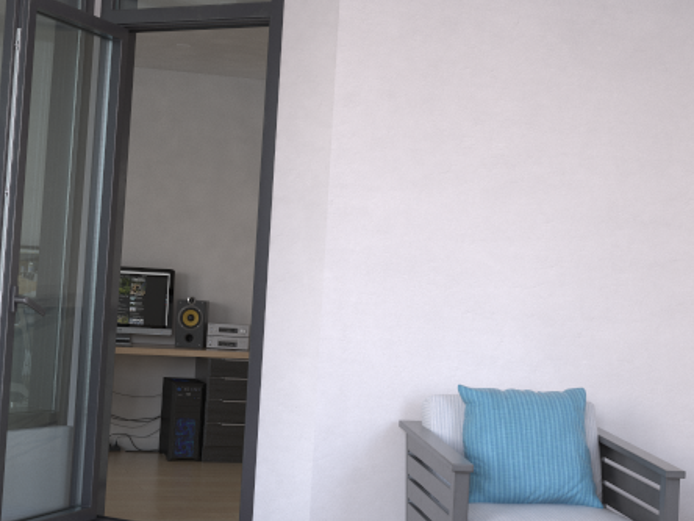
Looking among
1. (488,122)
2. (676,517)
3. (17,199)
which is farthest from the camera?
(488,122)

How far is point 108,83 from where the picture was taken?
5.67 m

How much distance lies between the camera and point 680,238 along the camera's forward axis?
5596 mm

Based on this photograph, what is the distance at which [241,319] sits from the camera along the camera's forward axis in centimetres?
1004

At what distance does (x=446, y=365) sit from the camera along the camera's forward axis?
5.33m

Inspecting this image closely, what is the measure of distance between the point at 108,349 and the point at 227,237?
4.21m

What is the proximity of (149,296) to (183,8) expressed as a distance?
4.37 meters

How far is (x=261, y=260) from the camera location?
5.34 meters

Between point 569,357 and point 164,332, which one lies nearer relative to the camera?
point 569,357

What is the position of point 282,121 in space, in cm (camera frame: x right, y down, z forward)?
(-25, -54, 532)

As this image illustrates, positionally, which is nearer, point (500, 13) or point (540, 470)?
point (540, 470)

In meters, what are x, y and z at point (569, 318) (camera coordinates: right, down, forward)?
(0.88, 0.23, 5.46)

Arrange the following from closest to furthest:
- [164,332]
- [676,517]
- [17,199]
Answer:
[676,517]
[17,199]
[164,332]

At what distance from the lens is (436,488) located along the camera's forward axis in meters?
4.69

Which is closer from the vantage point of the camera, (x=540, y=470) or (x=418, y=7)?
(x=540, y=470)

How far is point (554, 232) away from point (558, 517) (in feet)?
4.11

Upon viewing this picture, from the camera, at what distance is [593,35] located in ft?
18.0

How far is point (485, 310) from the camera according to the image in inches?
211

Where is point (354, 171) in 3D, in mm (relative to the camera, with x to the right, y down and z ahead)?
(27, -337, 5231)

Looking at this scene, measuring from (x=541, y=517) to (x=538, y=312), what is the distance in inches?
40.4

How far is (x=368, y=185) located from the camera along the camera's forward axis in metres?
5.25

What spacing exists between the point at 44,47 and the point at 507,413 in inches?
86.1

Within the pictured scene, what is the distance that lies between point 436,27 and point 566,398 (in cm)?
150
